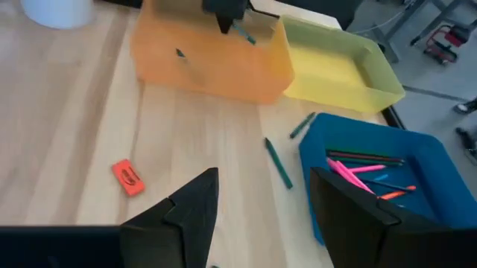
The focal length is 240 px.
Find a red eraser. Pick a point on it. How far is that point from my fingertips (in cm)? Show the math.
Where the fingertips would meet: pixel (262, 176), depth ≈ 10.9 cm
Red eraser: pixel (128, 177), depth ≈ 28.5 cm
Ahead = object depth - fingertip depth = 28.5 - 10.9 = 17.6 cm
Right of the fingertips ≈ -14.2 cm
Down from the fingertips ≈ 3.2 cm
Distance = √(ahead² + right² + down²) = √(17.6² + (-14.2)² + 3.2²) = 22.8 cm
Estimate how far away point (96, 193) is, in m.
0.269
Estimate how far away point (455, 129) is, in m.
2.257
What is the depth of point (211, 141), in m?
0.356
